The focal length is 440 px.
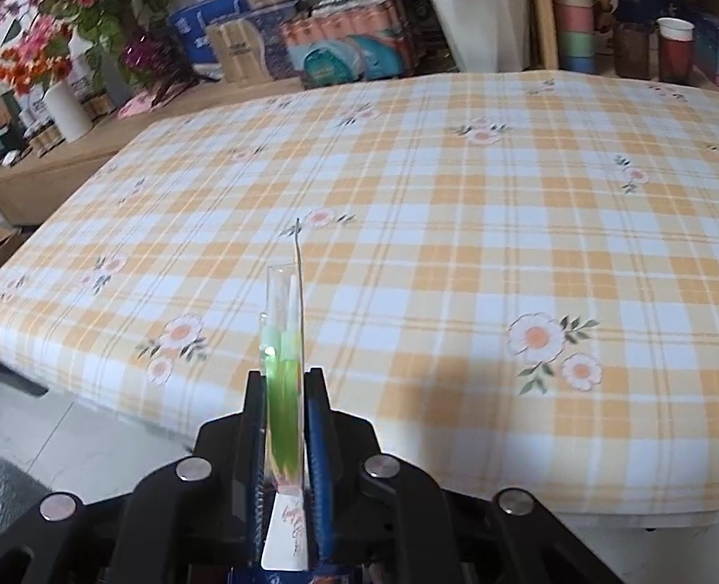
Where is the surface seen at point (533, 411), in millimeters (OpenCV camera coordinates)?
(102, 68, 231)

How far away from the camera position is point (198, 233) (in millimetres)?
434

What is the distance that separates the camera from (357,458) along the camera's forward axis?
8.8 cm

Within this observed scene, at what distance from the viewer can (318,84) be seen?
696mm

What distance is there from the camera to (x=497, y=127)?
0.460 m

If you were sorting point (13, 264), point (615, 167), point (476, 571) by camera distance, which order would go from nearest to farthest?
point (476, 571) → point (615, 167) → point (13, 264)

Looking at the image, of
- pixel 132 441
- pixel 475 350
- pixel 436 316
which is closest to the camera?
pixel 475 350

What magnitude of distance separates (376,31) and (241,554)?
2.300 ft

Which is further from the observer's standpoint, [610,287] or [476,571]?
[610,287]

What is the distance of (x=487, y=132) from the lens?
460 mm

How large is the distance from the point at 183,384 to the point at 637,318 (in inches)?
12.77

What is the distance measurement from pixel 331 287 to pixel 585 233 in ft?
0.692

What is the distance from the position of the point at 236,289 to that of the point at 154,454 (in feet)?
2.129

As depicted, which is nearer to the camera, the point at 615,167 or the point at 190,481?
the point at 190,481

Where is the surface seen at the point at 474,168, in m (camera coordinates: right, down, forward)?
(0.117, -0.120, 0.412)

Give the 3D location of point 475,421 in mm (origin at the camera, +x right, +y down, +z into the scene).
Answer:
(68, 73, 236)

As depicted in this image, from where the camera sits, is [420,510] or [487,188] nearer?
[420,510]

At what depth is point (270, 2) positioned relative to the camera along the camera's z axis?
2.511 feet

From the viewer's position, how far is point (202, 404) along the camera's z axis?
0.284 m

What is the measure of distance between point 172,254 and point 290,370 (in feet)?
1.161

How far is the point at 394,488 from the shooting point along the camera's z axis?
7.6 cm

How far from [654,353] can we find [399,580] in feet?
0.842

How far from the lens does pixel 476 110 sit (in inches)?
19.67
